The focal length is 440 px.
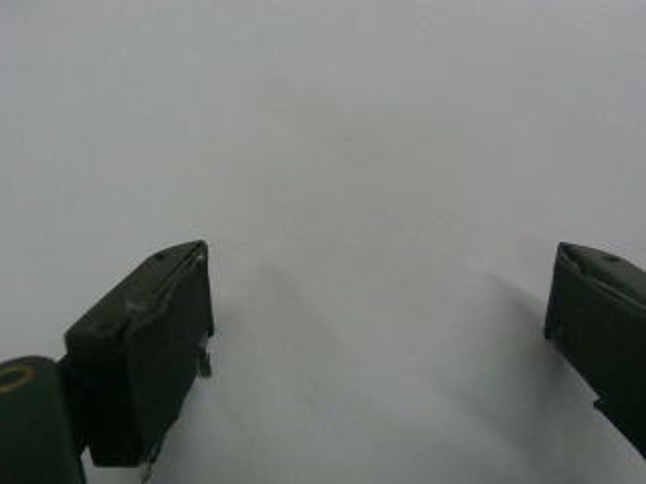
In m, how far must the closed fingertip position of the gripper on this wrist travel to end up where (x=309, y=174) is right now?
0.034

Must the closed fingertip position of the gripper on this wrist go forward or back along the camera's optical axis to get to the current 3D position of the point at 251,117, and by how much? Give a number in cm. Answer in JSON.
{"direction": "forward", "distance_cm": 2.5}

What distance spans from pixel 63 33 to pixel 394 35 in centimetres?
11.7

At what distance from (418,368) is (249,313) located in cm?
4.2

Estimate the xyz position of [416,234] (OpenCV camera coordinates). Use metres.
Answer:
(0.025, -0.002, 0.117)

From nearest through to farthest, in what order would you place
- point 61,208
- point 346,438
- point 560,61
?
point 346,438 < point 61,208 < point 560,61

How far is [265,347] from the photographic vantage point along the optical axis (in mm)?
103

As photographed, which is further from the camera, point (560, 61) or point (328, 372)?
point (560, 61)

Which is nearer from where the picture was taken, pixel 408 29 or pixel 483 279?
pixel 483 279

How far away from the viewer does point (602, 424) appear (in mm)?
95

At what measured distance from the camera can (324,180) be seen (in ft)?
0.411

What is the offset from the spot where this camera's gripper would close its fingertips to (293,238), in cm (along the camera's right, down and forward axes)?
(-2.1, -0.7, 0.5)

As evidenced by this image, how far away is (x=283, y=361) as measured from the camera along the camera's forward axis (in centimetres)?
10.1

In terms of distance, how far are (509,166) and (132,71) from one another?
125 mm

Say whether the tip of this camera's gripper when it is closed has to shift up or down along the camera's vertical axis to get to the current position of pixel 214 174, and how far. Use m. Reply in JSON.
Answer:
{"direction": "up", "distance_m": 0.026}

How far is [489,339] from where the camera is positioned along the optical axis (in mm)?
104

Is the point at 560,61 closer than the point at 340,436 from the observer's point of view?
No

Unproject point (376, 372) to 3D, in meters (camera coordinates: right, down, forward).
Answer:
(0.012, 0.030, 0.100)

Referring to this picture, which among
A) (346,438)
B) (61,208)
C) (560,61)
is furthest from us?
(560,61)

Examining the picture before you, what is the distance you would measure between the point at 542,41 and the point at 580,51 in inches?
0.54

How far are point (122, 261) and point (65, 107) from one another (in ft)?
0.198

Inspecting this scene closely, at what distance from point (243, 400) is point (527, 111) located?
12.0 cm

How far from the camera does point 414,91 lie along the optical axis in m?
0.142

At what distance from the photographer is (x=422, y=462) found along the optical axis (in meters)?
0.092

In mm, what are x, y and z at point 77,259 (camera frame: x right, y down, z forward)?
(-63, 4, 115)

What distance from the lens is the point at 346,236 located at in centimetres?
11.7

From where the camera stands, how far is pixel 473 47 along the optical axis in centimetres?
15.2
